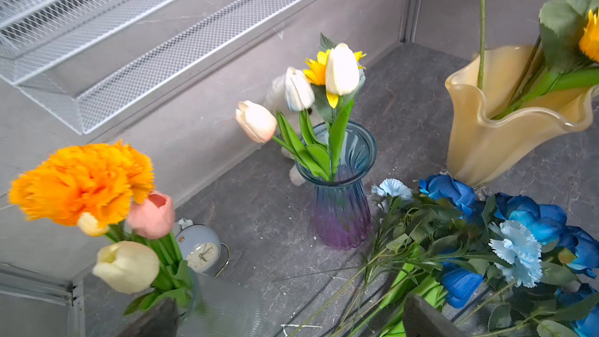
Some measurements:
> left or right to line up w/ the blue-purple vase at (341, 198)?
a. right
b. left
a. right
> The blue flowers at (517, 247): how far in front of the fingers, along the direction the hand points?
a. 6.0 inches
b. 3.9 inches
a. 6.0 inches
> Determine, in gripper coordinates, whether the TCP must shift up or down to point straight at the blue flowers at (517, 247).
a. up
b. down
b. down
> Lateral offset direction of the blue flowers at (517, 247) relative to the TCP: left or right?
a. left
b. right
b. right
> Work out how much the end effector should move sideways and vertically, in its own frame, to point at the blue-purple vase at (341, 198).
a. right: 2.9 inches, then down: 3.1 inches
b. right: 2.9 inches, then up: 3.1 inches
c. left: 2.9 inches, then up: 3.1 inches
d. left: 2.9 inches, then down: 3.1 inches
a. right: 2.9 inches, then down: 3.1 inches
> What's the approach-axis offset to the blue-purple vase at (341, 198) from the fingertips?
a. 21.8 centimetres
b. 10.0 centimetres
a. 21.8 centimetres
